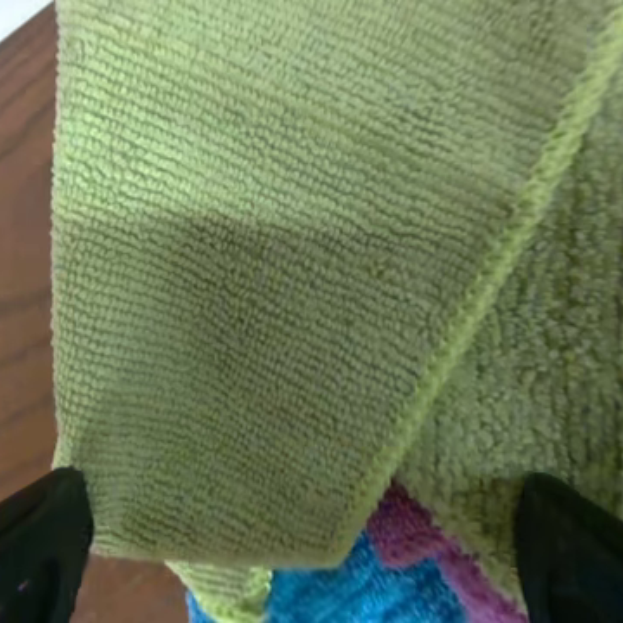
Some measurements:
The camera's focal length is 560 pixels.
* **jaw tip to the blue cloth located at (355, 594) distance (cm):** 3.4
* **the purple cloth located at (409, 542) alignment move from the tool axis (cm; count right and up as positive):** (+2.0, -0.8)
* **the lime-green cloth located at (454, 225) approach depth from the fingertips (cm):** 1.2
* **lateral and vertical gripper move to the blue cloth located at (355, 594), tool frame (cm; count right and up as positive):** (+1.2, -3.1)
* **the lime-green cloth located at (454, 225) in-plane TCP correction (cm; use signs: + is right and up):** (+2.4, +4.7)
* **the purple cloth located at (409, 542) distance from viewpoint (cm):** 10.0
